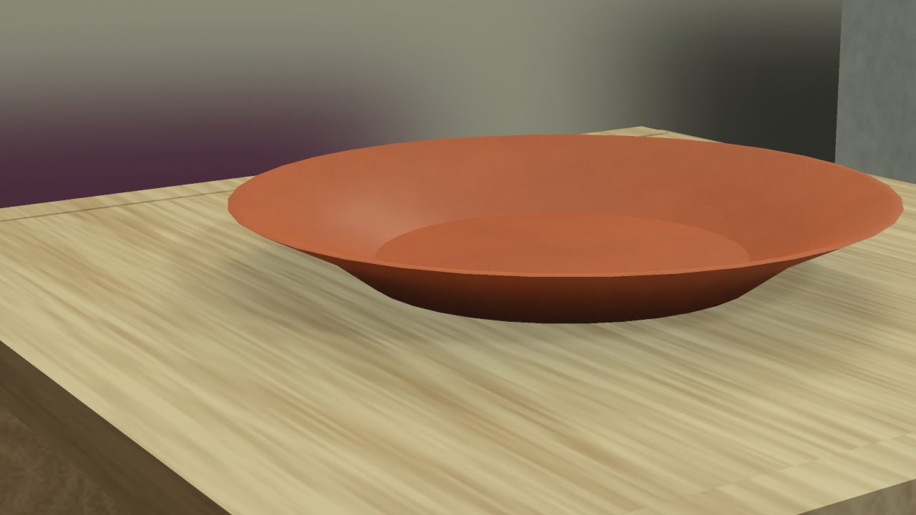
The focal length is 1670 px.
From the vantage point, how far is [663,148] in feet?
1.73

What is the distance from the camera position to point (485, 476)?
0.31m

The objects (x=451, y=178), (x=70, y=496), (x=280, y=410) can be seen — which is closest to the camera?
(x=280, y=410)

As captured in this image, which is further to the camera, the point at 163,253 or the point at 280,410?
the point at 163,253

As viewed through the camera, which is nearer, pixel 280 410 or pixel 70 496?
pixel 280 410

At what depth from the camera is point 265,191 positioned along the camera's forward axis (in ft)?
1.54

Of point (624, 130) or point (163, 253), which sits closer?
point (163, 253)

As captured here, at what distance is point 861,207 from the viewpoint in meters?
0.45

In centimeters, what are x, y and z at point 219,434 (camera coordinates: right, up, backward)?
(-4.8, -3.5, -33.5)

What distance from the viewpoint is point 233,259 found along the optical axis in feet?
1.55

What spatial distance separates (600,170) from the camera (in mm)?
524

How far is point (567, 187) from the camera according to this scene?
0.52m

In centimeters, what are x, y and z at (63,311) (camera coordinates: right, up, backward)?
(-10.0, -1.4, -42.3)

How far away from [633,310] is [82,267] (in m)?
0.16

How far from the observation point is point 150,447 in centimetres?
32.8

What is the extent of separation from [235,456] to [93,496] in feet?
0.83

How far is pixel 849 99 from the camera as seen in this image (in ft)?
18.48

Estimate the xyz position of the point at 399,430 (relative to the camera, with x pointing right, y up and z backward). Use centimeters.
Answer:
(-1.2, -3.5, -33.6)

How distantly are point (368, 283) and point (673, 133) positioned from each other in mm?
266

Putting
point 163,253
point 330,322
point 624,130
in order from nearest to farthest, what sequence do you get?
point 330,322 → point 163,253 → point 624,130

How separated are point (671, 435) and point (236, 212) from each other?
0.495 ft

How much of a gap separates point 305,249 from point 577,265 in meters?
0.09

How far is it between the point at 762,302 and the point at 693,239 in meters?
0.05
